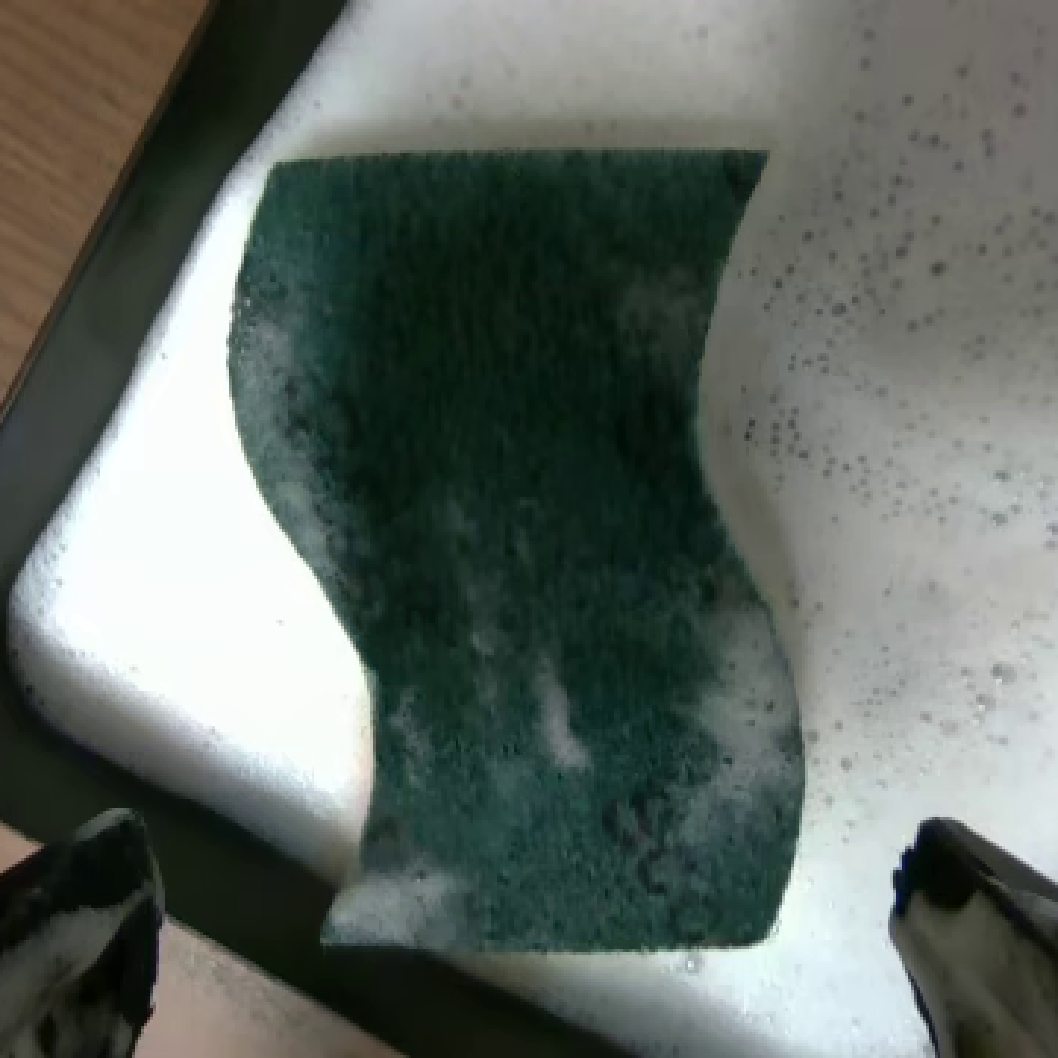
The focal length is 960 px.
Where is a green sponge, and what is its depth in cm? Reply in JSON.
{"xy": [477, 289], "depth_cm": 14.0}
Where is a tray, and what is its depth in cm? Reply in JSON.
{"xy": [1038, 686], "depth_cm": 16.6}
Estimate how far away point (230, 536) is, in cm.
17.1
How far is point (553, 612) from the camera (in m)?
0.15
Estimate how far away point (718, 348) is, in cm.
15.9
